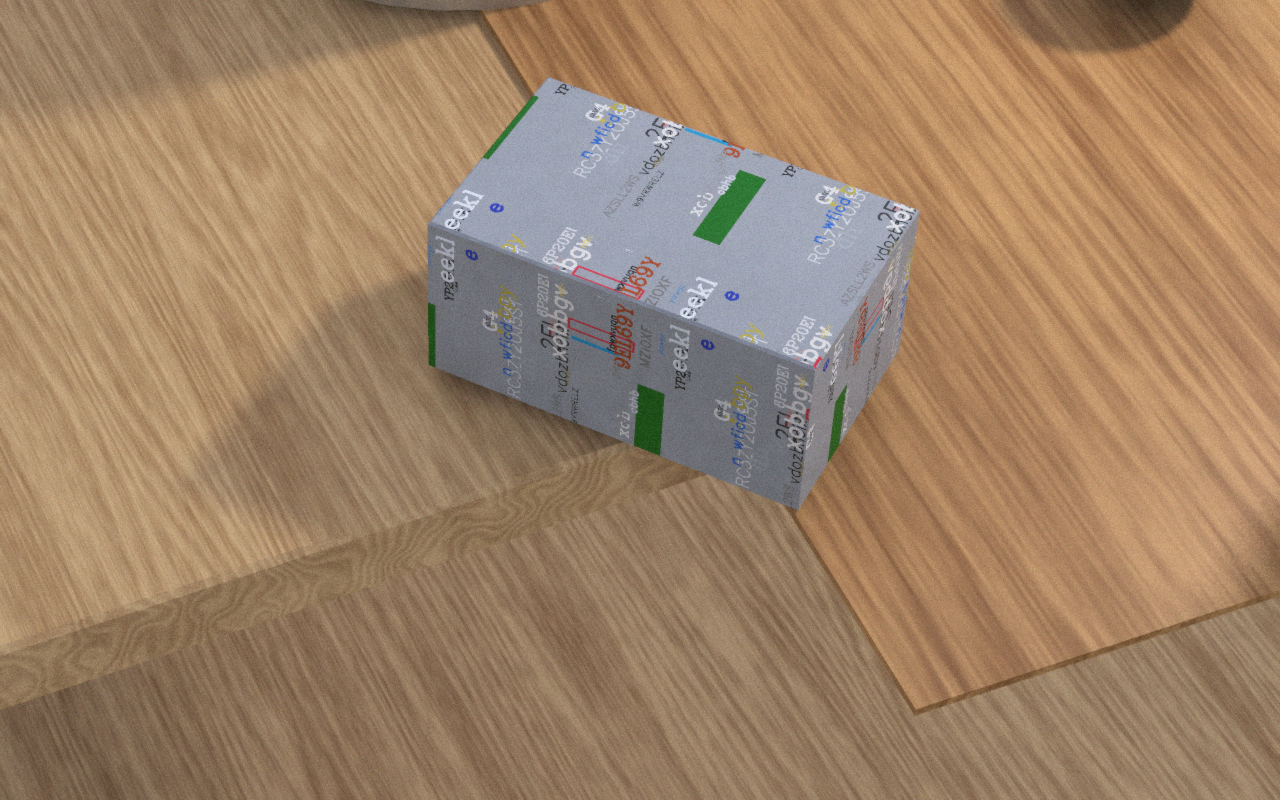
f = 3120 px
What distance is the spot at pixel x=736, y=131 from the camera at in mm? Answer: 1033
Can you tell me whether the spot at pixel x=763, y=526 or the spot at pixel x=887, y=185 is closer to the camera? Answer: spot at pixel x=887, y=185
how far away is the box at pixel x=669, y=289 from the spot at pixel x=788, y=265
Use mm. Answer: 36
